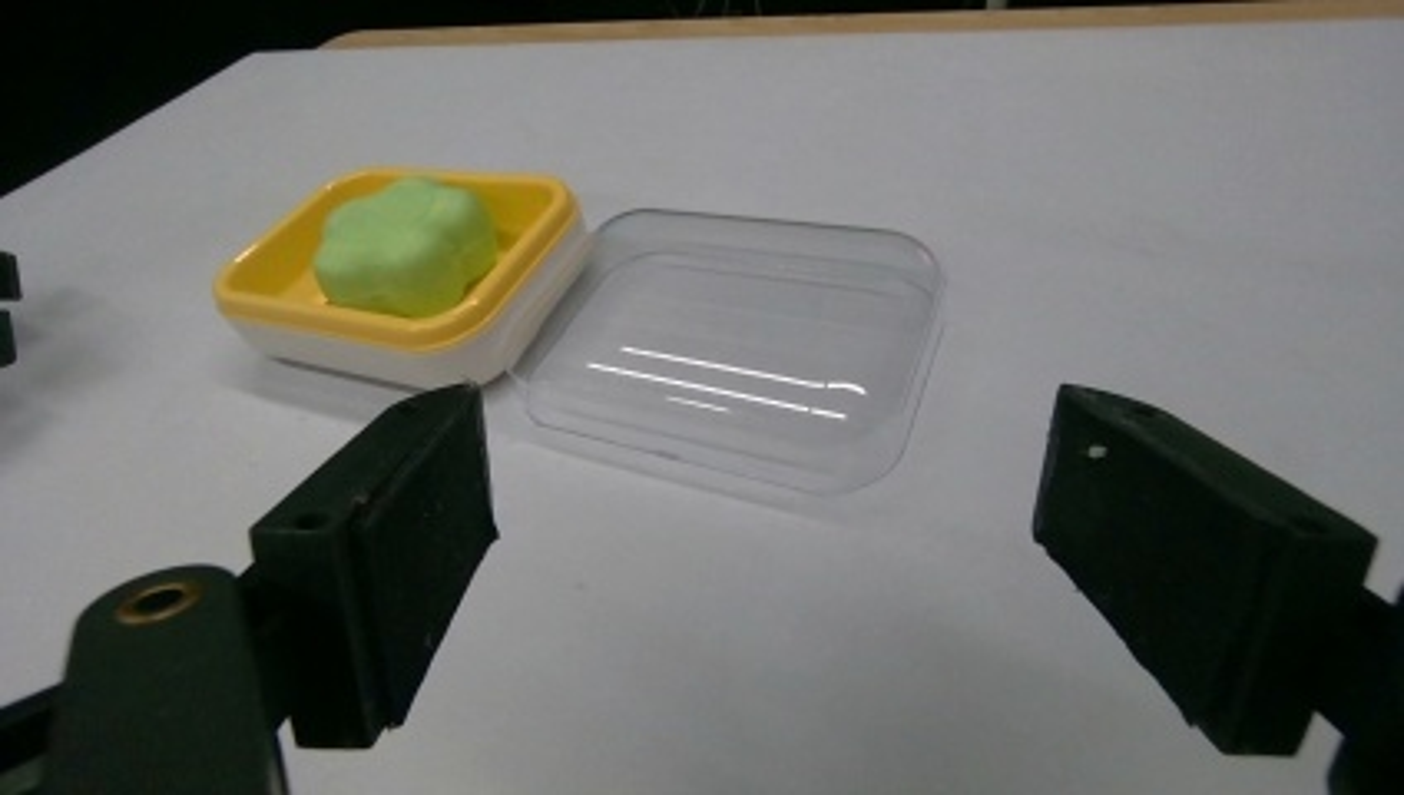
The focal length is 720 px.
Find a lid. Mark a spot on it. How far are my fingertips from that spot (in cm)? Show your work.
Where the fingertips would meet: at (757, 439), depth ≈ 11.2 cm
Lid: at (730, 356), depth ≈ 24.5 cm
Forward = object depth − fingertip depth = 24.5 − 11.2 = 13.3 cm
Right of the fingertips ≈ 0.1 cm
Down from the fingertips ≈ -2.0 cm
Distance = √(forward² + right² + down²) = √(13.3² + 0.1² + (-2.0)²) = 13.4 cm
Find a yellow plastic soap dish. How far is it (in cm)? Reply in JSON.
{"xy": [422, 352], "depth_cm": 23.2}
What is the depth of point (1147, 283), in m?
0.235
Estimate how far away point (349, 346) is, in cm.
24.5
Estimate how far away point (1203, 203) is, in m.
0.256
